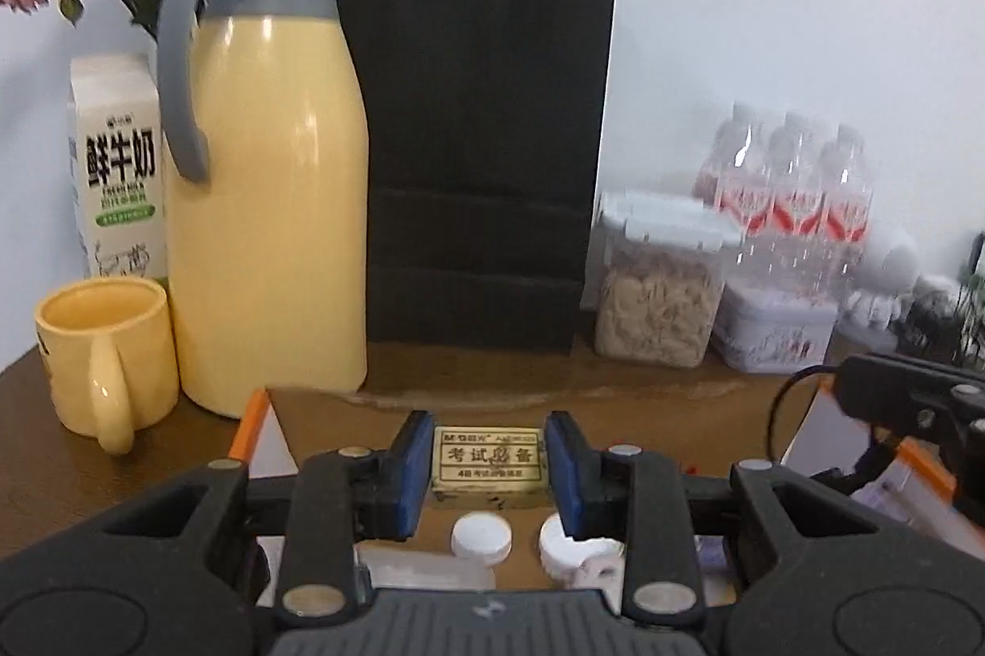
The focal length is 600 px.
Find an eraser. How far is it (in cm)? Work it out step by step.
Location: (490, 465)
Edges: (489, 427), (489, 508)
Apparent size = 508 − 427 = 81 px
Real size ≈ 1.9 cm
Depth = focal length × real size ÷ apparent size = 600 × 1.9 ÷ 81 = 14.1 cm
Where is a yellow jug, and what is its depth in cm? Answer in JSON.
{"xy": [268, 192], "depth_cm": 32.4}
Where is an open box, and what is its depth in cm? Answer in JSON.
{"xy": [260, 425], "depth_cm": 25.4}
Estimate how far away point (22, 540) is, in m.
0.221
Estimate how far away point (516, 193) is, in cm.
46.9
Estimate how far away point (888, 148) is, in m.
0.566
